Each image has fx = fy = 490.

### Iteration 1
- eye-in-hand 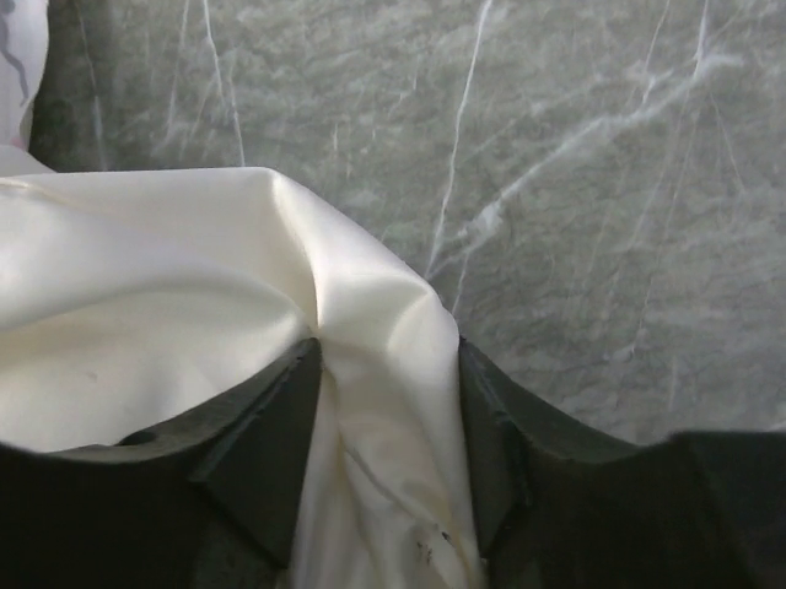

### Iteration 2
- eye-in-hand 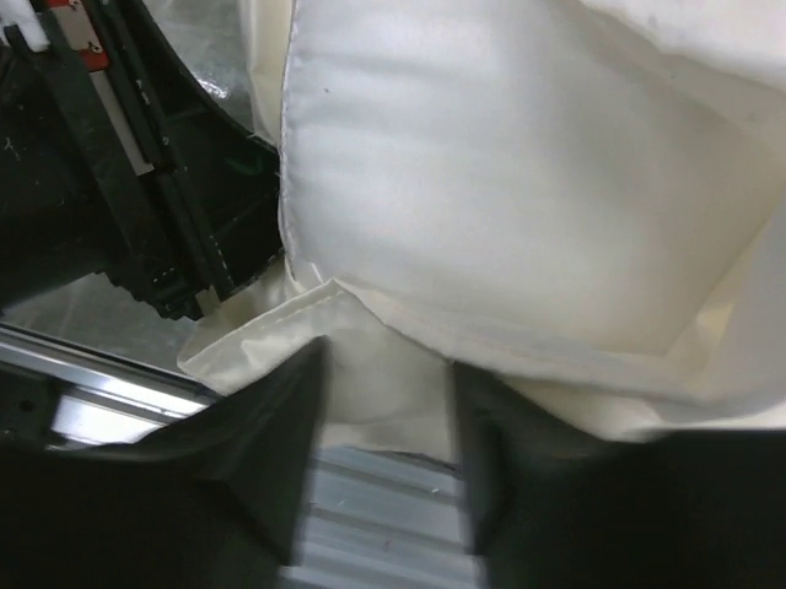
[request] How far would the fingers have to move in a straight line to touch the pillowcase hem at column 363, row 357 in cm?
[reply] 0.7 centimeters.
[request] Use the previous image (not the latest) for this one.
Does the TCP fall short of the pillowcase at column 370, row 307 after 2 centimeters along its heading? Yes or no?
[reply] No.
